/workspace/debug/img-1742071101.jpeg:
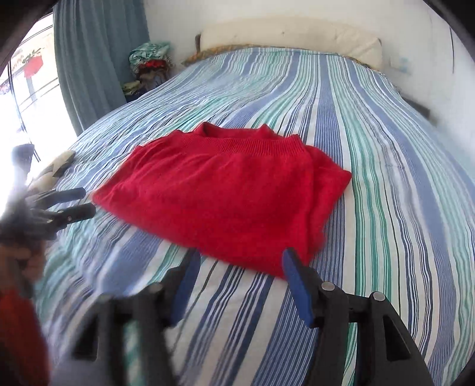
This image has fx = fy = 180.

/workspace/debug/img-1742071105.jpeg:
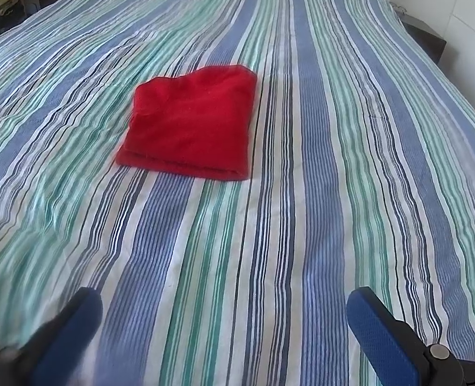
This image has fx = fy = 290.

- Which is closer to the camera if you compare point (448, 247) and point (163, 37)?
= point (448, 247)
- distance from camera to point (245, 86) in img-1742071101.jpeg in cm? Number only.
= 74.9
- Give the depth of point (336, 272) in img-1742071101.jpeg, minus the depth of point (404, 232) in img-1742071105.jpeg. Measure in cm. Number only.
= -20.4
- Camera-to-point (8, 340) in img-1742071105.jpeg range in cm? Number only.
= 21.5
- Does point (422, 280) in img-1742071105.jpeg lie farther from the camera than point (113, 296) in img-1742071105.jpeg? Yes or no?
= yes
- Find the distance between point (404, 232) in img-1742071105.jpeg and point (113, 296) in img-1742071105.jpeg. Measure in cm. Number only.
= 37.3
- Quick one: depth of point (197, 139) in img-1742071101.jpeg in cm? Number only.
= 34.1
